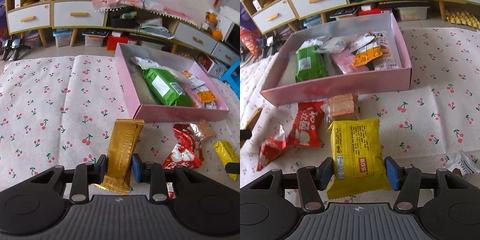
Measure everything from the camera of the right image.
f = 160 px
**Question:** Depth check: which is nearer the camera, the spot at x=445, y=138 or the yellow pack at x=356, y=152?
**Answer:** I'd say the yellow pack at x=356, y=152.

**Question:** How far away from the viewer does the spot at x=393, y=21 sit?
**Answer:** The spot at x=393, y=21 sits about 11.2 inches away.

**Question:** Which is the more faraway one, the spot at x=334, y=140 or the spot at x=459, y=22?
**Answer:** The spot at x=459, y=22 sits farther back.

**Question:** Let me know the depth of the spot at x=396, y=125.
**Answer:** It's about 8.0 inches away.

